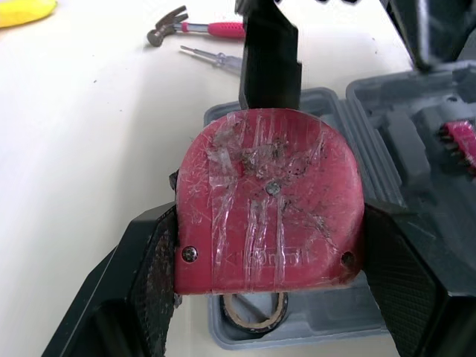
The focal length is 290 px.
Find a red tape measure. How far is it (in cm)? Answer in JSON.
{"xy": [270, 201], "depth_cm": 8.8}
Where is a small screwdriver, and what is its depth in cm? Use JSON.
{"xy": [211, 57], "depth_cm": 33.8}
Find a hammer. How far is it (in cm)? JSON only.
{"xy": [186, 29], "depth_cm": 37.4}
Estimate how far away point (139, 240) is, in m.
0.070
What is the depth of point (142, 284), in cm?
6.2
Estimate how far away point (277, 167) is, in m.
0.091
